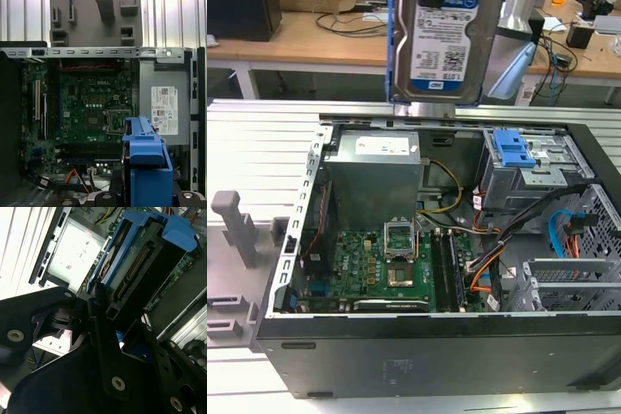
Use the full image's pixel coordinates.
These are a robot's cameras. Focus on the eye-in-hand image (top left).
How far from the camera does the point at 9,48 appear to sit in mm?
368

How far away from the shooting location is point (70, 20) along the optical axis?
503 mm

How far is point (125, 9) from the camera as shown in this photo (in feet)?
1.591

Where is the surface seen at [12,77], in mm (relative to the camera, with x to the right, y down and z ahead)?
(-178, -53, 471)

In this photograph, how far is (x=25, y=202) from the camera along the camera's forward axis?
43.0cm

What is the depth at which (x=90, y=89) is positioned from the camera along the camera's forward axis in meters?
0.508

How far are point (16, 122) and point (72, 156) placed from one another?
0.447 ft

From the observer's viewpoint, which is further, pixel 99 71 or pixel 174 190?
pixel 99 71

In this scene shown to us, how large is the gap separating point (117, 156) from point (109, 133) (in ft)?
0.174

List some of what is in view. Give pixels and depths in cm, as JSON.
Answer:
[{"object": "disk", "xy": [147, 176], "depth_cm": 11.7}]

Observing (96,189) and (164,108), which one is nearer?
(164,108)

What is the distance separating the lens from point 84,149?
0.516 meters

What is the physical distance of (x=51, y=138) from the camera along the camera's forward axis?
0.526m

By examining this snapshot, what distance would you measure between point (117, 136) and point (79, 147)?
0.086 metres

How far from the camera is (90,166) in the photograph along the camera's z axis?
1.663 ft

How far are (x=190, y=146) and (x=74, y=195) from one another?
26.2 cm

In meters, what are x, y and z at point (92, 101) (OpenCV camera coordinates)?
(-0.023, -0.005, 0.515)

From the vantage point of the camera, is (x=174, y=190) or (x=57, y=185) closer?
(x=174, y=190)
